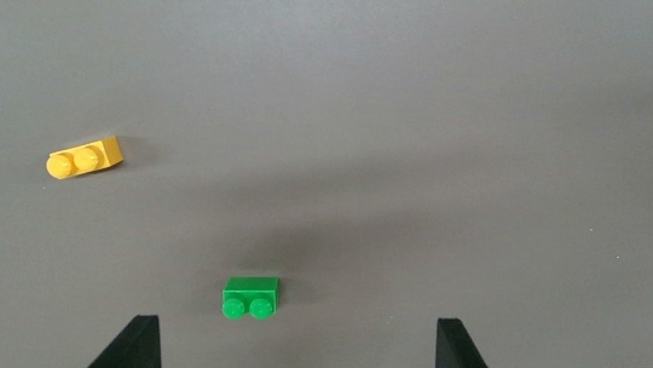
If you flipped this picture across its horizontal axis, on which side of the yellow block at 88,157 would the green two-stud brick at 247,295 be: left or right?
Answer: Right.
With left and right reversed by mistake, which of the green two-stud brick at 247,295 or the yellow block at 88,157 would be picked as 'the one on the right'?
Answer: The yellow block.
